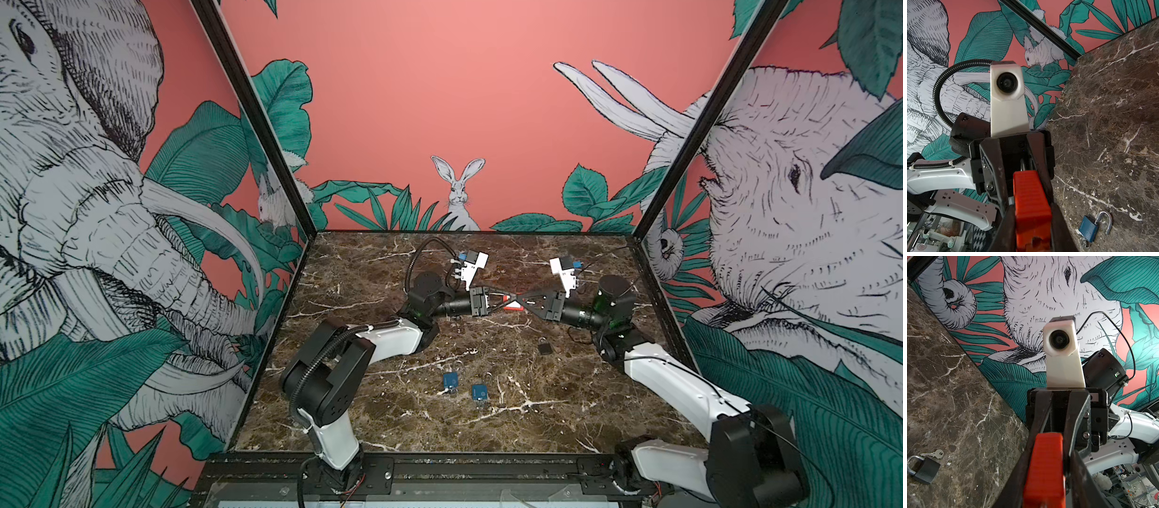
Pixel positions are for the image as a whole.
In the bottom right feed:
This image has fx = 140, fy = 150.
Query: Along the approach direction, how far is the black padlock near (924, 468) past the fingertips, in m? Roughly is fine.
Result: 0.09 metres
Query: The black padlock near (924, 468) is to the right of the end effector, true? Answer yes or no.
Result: No
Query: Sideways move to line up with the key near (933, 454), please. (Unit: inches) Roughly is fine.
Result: Left by 9 inches
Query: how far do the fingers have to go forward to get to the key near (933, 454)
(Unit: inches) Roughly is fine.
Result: 5 inches
